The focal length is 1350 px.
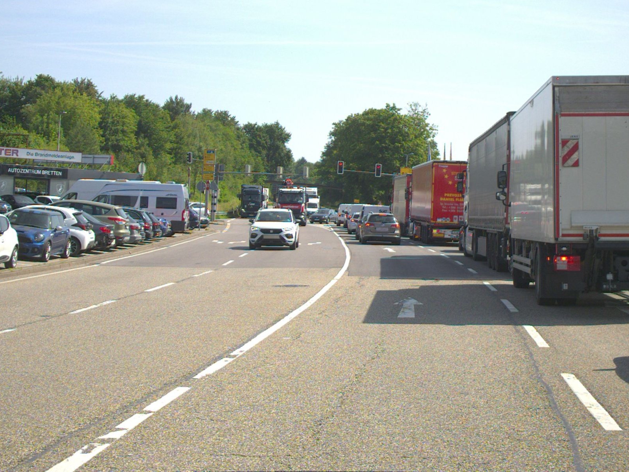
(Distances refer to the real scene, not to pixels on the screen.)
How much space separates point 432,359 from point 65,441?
20.6ft

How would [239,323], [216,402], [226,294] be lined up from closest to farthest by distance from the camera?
1. [216,402]
2. [239,323]
3. [226,294]

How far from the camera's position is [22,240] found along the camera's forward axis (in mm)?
33922

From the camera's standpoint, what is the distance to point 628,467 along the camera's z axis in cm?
841

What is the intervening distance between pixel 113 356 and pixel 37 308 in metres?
7.84

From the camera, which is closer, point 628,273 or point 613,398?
point 613,398

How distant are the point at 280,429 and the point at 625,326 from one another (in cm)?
1052

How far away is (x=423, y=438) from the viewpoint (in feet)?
30.3

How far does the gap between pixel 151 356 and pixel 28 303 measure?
875 centimetres

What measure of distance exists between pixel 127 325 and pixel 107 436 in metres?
9.57

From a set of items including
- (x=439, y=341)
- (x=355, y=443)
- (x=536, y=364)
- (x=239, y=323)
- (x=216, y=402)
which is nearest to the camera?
(x=355, y=443)

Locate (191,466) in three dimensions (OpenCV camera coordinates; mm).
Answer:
(-753, 1398, 8233)

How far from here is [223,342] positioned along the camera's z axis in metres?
16.3

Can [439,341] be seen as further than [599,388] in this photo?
Yes

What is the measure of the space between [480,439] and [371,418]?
1202mm

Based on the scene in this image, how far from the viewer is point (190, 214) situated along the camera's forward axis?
67.9m

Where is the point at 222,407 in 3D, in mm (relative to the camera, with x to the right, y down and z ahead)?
(-734, 1354, 10729)

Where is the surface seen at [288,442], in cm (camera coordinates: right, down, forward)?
(-18, 139, 911)

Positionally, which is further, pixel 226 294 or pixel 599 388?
pixel 226 294

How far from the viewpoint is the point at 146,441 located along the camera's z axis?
29.8 ft

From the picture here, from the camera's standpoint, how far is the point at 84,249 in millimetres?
42363

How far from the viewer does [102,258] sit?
130ft

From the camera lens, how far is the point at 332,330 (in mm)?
17845
